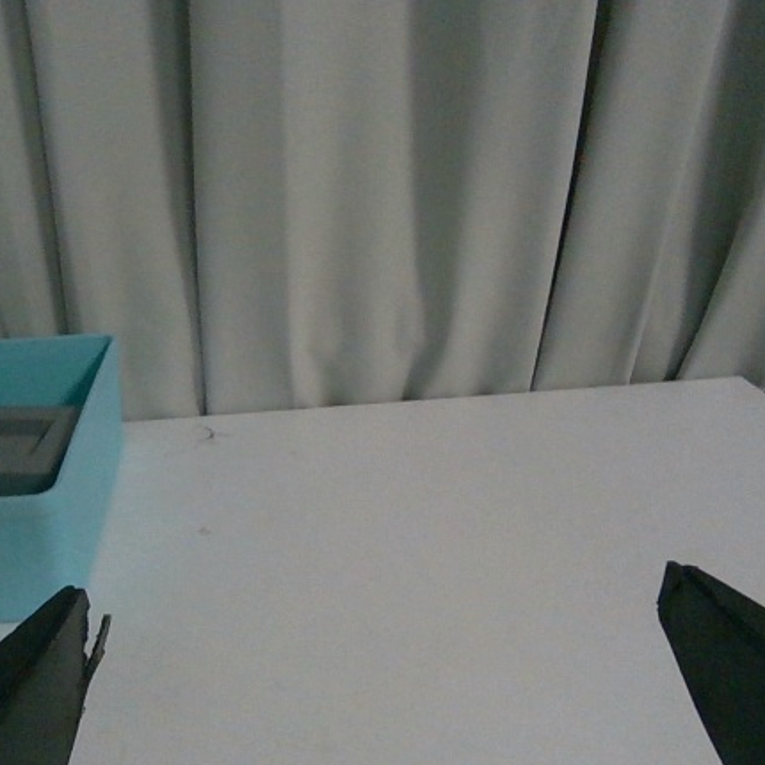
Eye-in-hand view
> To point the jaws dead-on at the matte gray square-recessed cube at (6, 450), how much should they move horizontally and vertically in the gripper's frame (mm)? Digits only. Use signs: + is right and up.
[-205, -186]
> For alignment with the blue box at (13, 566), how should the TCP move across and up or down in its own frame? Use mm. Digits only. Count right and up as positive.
[-177, -216]
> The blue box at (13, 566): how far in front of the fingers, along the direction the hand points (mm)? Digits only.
256
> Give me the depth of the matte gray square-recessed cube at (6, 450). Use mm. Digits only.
490
